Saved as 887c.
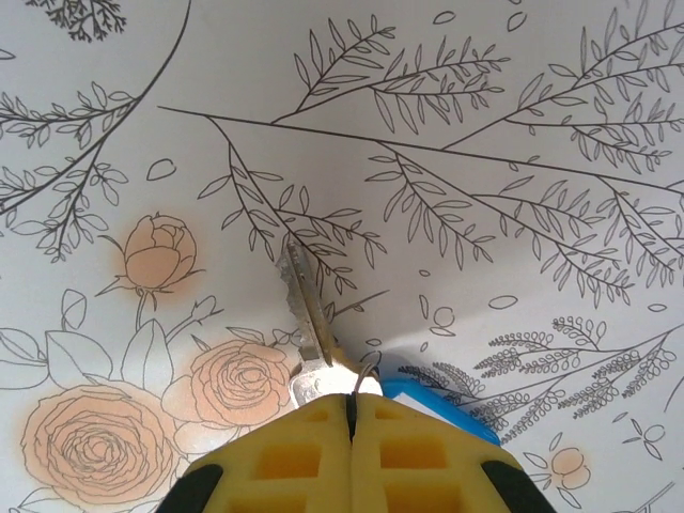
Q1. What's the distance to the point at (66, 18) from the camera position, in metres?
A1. 0.084 m

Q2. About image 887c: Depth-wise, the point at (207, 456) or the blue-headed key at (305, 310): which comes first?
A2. the point at (207, 456)

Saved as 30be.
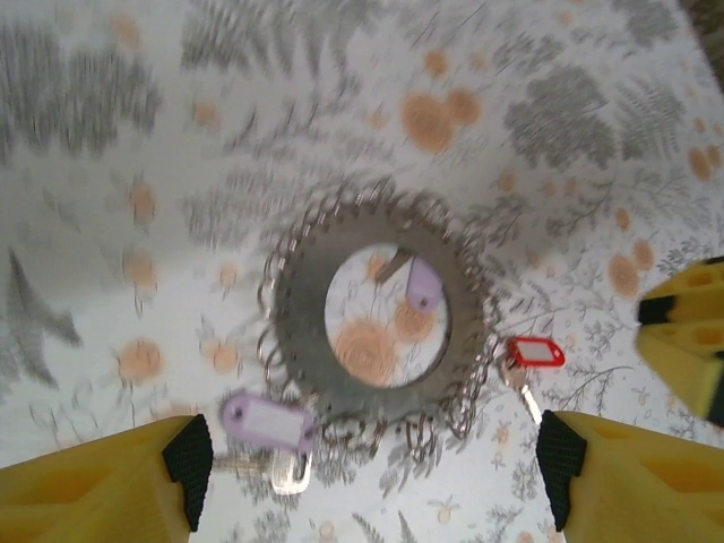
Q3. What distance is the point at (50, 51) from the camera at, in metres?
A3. 0.216 m

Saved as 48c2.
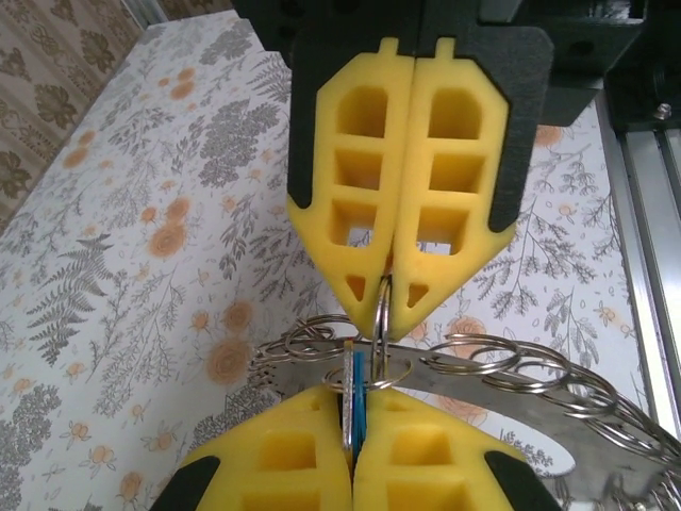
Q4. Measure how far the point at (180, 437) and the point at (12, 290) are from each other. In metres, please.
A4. 0.311 m

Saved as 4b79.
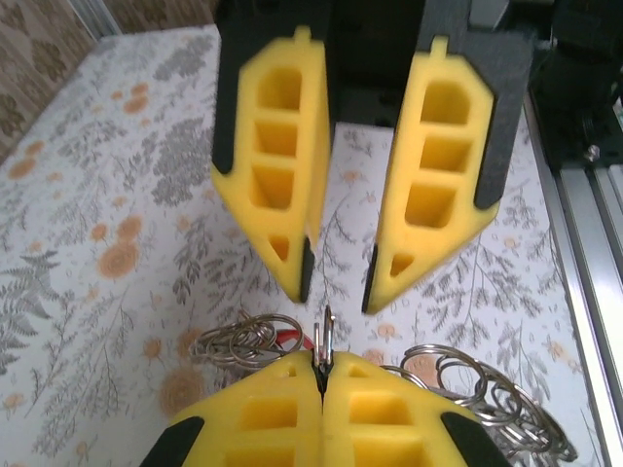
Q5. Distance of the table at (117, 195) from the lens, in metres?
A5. 0.467 m

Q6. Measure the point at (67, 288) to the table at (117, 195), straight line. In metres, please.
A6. 0.127 m

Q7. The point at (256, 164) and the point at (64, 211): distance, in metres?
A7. 0.477 m

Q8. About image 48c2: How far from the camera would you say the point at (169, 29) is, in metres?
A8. 0.736 m

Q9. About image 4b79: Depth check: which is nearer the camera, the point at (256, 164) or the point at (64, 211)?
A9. the point at (256, 164)

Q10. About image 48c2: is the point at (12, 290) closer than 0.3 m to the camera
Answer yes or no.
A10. no

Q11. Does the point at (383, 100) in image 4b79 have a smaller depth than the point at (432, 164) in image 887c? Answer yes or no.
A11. no

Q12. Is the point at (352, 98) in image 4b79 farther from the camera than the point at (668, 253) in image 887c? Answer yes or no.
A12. yes

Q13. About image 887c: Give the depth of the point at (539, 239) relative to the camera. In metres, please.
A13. 0.108 m

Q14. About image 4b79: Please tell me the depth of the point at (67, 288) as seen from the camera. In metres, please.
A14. 0.399 m

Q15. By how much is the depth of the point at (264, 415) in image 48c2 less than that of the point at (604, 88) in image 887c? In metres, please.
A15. 0.023 m

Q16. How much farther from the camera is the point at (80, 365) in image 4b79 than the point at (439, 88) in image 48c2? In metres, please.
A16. 0.264 m

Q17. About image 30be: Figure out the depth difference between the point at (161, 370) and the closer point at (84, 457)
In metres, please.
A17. 0.136 m

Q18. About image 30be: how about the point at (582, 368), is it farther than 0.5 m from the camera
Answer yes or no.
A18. no

